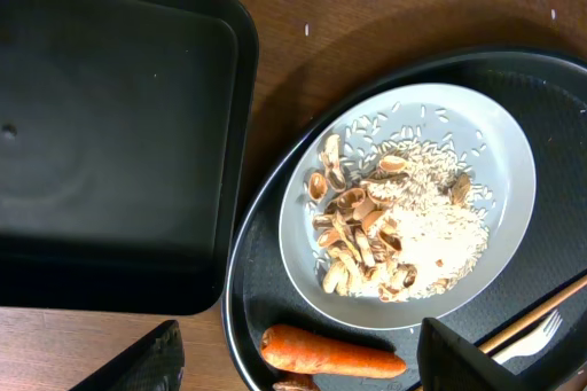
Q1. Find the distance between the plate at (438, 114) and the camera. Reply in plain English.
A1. It's roughly 24.4 cm from the lens.

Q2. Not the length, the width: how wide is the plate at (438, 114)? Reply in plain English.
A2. 18.7 cm

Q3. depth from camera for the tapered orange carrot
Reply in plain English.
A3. It's 28.3 cm away.

